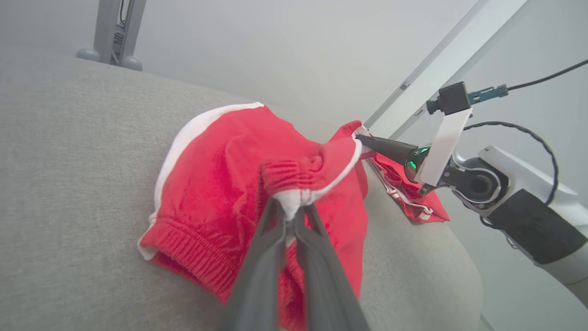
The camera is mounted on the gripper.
In this photo, of point column 237, row 22 and point column 163, row 265, the one closer to the camera is point column 163, row 265.
The camera sees point column 354, row 107 at a depth of 1.049m.
Point column 119, row 254 is at a depth of 0.138m.
The direct distance between point column 163, row 265 and point column 119, row 254 works out to 0.025m.
The estimated depth of point column 410, row 245 from the camera is 0.350m.
